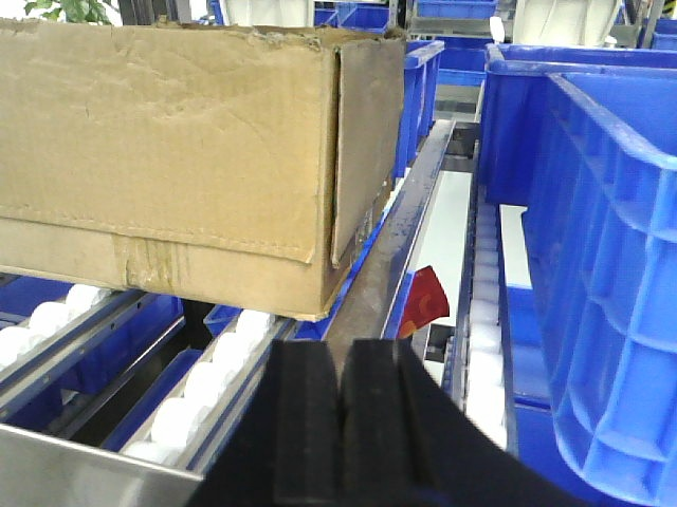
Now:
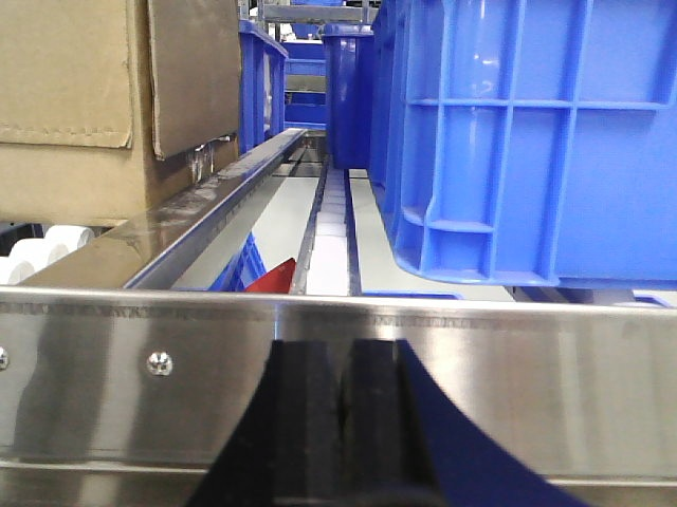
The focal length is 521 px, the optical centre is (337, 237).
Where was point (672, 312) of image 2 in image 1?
out of view
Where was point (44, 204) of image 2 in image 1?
[238, 295]
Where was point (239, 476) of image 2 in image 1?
on the gripper
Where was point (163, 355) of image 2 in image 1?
out of view
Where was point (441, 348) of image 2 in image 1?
out of view
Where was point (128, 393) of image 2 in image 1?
out of view
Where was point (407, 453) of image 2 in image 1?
on the gripper
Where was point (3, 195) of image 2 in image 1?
[207, 285]
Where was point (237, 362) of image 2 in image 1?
out of view
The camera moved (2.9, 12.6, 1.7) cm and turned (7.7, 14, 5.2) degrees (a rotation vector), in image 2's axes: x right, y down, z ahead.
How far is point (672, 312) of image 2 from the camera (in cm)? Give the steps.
In image 1: out of view, so can't triangulate
Depth by eye ~ 16.9 cm
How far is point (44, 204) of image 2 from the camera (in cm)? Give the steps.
In image 1: (238, 295)
Lens distortion: small
Without the rotation = (238, 295) rotated by (-7.7, -14, -5.2) degrees = (102, 392)
Shift in y = 392 - 204 = 188 px
Pixels from centre = 392 - 237 = 155 px
Depth = (focal length * move down - pixels from centre * move ahead) / shift = (521 * 12.6 - 155 * 1.7) / 188 = (6564.6 - 263.5) / 188 = 6301.1 / 188 = 33.5 cm
